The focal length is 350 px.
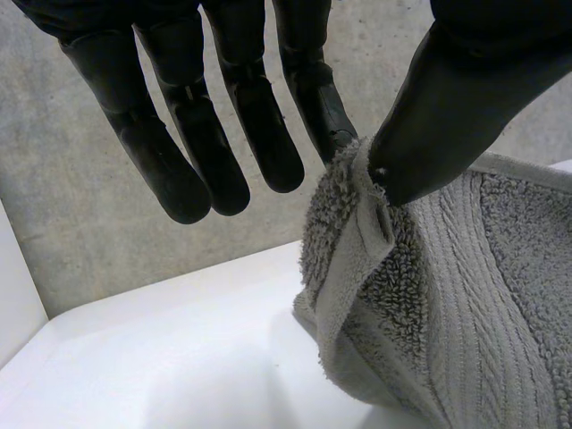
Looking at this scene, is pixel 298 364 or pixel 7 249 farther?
pixel 7 249

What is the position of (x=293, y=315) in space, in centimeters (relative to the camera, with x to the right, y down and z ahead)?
(0.7, 10.5, 37.5)

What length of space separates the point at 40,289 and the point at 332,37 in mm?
686

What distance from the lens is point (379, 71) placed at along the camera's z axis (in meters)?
0.690

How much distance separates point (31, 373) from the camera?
39.4 centimetres

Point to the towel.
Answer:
(465,295)

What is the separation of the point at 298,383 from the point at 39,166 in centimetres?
55.4

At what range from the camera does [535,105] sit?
79.3cm

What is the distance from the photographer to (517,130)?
2.591 feet

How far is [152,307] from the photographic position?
0.500 metres

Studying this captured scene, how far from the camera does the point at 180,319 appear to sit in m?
0.432

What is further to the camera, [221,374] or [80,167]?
[80,167]

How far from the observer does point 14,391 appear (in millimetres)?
364

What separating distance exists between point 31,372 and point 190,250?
29.8 cm

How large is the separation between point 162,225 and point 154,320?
22.1cm

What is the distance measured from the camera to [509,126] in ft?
2.569

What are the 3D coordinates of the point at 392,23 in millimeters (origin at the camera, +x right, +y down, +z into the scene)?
(208, -381, 684)
